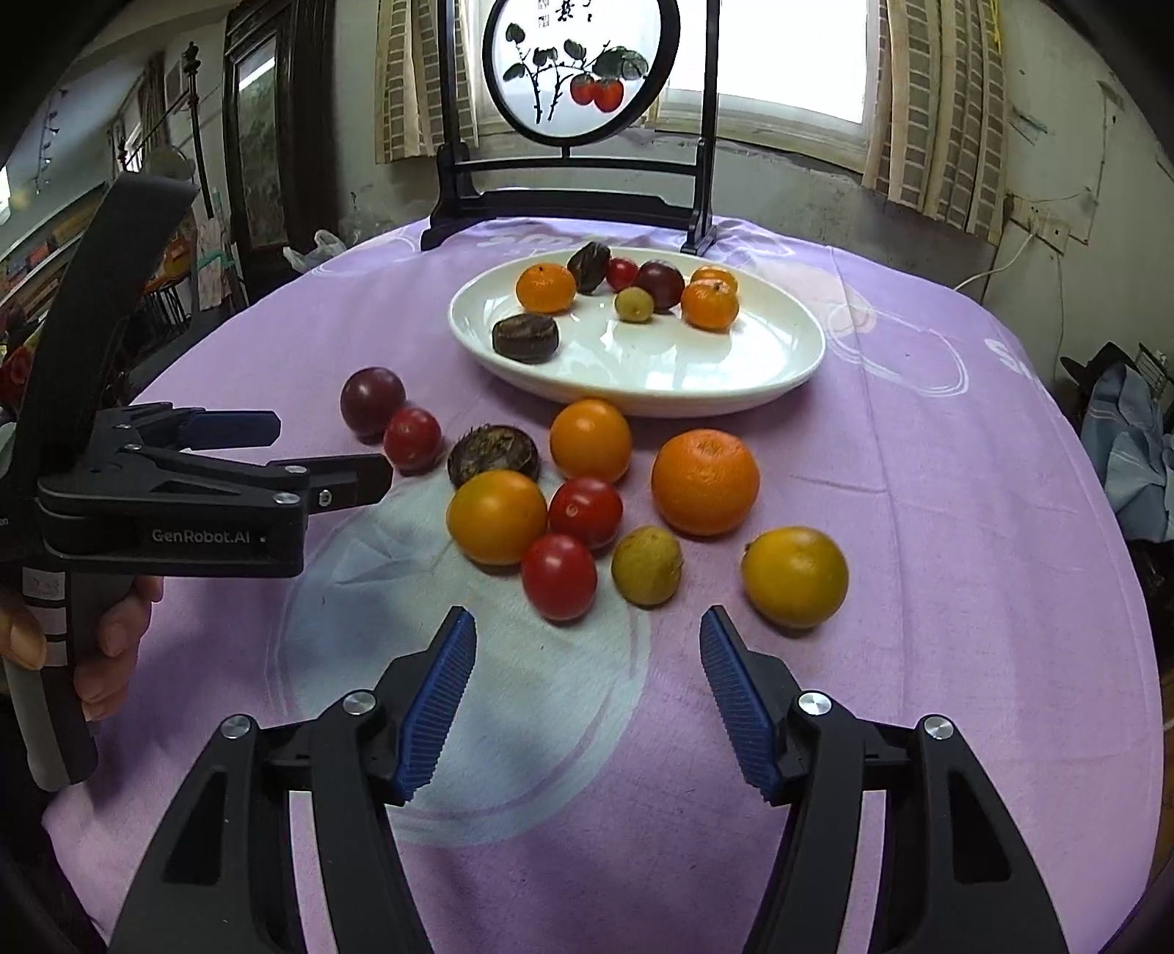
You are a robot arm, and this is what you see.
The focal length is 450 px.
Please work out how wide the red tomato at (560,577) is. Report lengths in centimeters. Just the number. 2.6
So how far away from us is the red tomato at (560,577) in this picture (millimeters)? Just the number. 152
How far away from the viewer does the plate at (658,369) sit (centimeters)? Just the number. 27.0
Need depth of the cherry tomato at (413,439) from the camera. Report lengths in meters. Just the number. 0.207
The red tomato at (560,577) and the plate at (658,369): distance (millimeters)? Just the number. 168
